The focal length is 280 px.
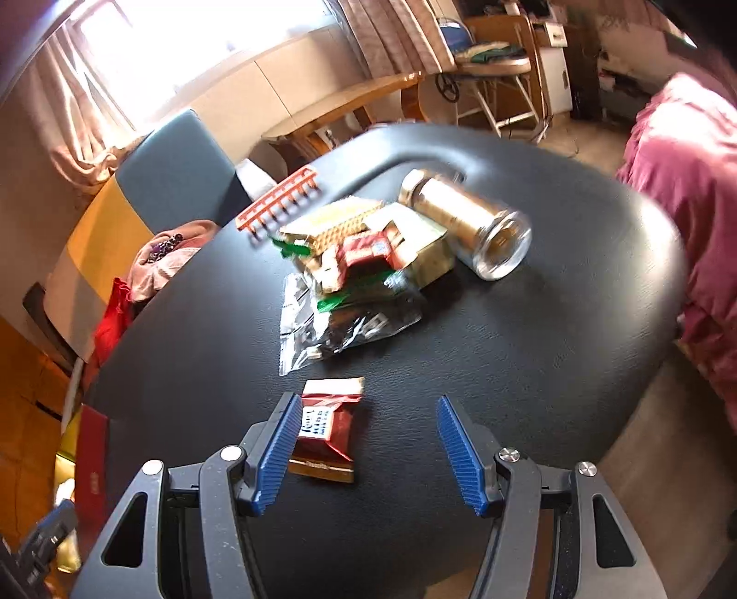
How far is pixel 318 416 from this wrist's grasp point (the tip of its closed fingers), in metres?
0.036

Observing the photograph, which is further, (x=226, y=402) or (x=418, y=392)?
(x=226, y=402)

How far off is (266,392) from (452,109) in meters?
1.748

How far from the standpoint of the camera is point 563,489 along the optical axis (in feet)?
0.203

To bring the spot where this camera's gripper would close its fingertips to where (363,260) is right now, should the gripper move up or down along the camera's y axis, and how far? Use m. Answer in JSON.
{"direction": "up", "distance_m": 0.075}

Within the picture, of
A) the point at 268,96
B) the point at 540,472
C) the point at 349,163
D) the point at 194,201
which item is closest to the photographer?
the point at 540,472

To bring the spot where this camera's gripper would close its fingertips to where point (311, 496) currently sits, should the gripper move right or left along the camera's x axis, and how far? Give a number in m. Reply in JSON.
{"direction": "left", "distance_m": 0.034}

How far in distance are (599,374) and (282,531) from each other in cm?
20.9

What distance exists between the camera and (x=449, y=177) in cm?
27.3

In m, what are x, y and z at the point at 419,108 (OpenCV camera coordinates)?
(0.187, -0.770, 0.796)

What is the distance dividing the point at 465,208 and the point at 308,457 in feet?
0.582

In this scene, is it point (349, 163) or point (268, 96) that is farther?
point (268, 96)

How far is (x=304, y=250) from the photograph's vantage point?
8.38 inches

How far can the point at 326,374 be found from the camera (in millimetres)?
190

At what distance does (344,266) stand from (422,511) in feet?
0.489

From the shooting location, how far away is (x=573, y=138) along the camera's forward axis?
3.344 feet

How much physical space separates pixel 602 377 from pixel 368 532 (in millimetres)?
152

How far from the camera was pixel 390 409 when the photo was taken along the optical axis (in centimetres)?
15.8

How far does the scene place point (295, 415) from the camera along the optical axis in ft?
0.354

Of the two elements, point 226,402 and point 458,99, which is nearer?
point 226,402

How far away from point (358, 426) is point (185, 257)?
619mm

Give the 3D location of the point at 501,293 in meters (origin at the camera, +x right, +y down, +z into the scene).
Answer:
(0.087, -0.019, 0.169)

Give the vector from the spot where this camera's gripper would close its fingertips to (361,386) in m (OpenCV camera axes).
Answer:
(-0.005, 0.000, 0.031)

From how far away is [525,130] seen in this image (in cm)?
117.9

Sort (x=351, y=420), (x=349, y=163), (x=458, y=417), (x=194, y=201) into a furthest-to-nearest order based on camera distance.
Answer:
(x=194, y=201), (x=349, y=163), (x=351, y=420), (x=458, y=417)

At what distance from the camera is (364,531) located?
12.2 centimetres

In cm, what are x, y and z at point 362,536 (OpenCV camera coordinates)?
(-0.3, 11.4, 12.1)
